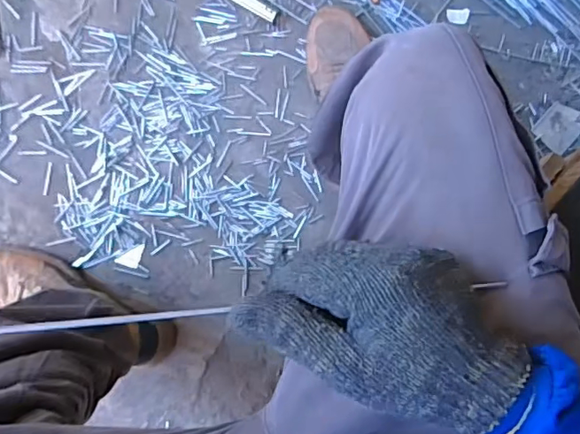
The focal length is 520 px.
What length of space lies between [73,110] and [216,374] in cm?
44.7

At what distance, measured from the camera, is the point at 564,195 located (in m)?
0.513

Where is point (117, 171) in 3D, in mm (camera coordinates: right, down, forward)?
(-244, -66, 861)

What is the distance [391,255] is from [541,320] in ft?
0.438

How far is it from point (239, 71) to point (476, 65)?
0.575 metres

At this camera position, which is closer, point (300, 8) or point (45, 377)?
point (45, 377)

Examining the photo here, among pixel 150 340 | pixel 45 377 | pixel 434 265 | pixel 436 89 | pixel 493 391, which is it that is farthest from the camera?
pixel 150 340

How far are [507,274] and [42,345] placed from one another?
471mm

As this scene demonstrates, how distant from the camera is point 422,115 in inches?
12.48

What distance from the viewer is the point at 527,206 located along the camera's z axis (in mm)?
317

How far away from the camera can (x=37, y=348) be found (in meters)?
0.580

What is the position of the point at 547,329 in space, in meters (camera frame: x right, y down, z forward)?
(0.175, 0.076, 0.321)

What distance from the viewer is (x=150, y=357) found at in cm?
79.0

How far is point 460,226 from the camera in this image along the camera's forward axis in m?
0.324

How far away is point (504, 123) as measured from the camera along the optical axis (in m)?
0.321

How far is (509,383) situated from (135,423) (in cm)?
70.6

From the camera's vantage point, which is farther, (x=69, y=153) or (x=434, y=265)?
(x=69, y=153)

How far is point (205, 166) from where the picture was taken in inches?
33.23

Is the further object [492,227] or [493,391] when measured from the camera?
[492,227]

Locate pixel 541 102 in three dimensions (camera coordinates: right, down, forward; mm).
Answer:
(409, -190, 788)

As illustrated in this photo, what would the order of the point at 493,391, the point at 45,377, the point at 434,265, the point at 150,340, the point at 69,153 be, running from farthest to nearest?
the point at 69,153 > the point at 150,340 > the point at 45,377 > the point at 434,265 > the point at 493,391

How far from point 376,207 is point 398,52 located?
10.3 cm

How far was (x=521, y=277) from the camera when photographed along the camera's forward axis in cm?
31.8
